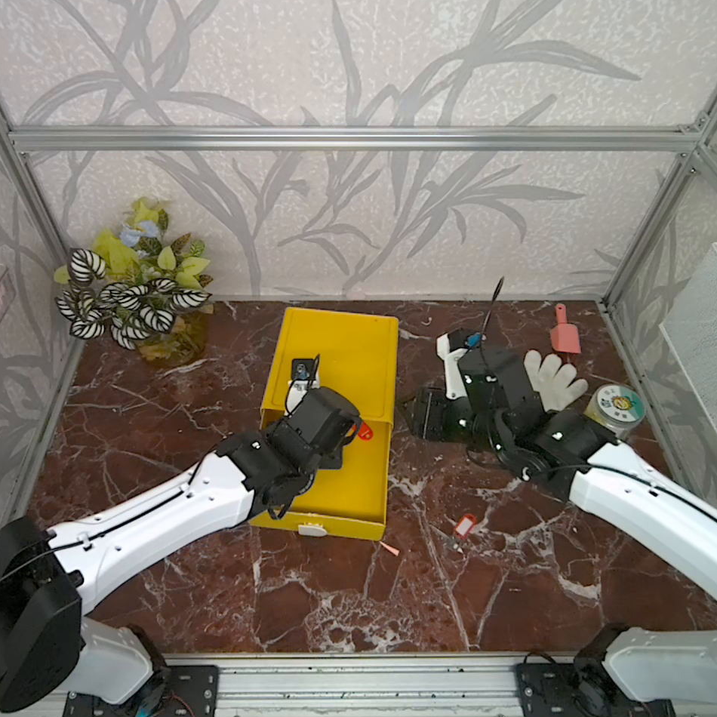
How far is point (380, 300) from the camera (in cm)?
123.9
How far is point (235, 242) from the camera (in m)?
1.157
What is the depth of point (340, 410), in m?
0.617
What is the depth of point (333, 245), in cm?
116.8
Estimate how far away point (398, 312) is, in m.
1.219
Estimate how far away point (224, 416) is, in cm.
104.8
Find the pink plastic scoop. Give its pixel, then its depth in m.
(566, 340), 1.132 m
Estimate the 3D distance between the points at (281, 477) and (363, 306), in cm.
70.9
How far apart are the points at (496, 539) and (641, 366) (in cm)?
55.0
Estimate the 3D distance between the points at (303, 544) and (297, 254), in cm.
59.5
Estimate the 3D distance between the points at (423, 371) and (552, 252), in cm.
39.2
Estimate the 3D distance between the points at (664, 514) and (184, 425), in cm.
78.1
